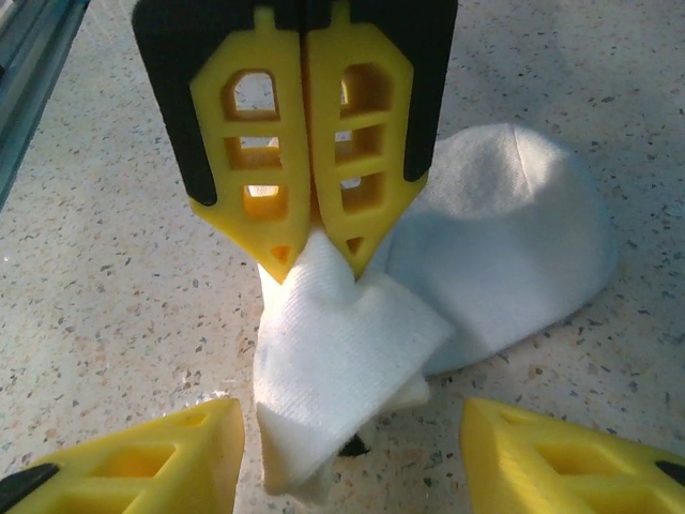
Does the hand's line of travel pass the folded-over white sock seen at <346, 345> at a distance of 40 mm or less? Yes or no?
yes
